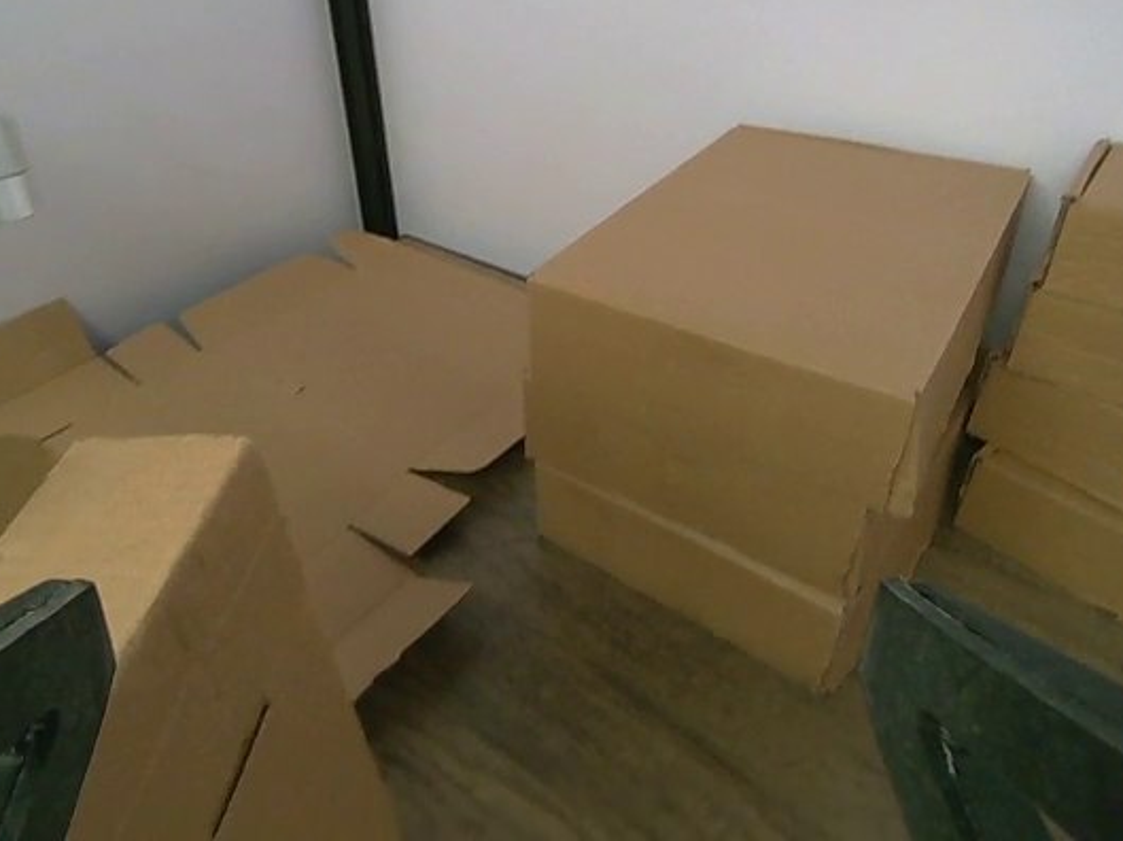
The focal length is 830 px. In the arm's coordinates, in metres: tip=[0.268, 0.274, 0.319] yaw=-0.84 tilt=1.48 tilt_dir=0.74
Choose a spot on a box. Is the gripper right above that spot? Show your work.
Box: pixel (756, 342)
Spot straight below the gripper: below the picture
Offset right in the picture: about 0.108 m
Offset up in the picture: about 0.239 m
Picture right, in the arm's axes = (cos(yaw), sin(yaw)) = (cos(-0.84), sin(-0.84)) = (0.667, -0.745)
Picture up, in the arm's axes = (-sin(yaw), cos(yaw)) = (0.745, 0.667)
Move = offset right * picture right + offset up * picture up = 0.108 * (0.667, -0.745) + 0.239 * (0.745, 0.667) = (0.250, 0.079) m
Target = tip + move = (0.268, 0.274) + (0.250, 0.079) = (0.518, 0.353) m
Length of the move = sqrt(0.250^2 + 0.079^2) = 0.262 m
Lined up (within 0.02 m)? 0.262 >= 0.02, so no
